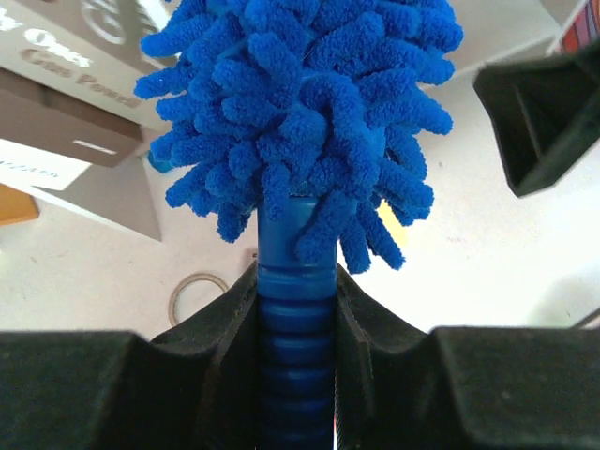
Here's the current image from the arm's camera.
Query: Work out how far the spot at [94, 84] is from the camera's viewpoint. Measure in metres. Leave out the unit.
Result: 0.234
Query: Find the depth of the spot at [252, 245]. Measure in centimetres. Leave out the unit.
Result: 52.1
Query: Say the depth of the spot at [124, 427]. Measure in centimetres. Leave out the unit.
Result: 3.4
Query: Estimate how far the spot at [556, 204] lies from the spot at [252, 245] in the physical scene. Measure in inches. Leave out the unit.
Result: 15.9
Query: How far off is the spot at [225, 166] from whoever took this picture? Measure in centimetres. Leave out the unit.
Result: 10.0
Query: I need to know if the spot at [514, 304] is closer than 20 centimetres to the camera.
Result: no
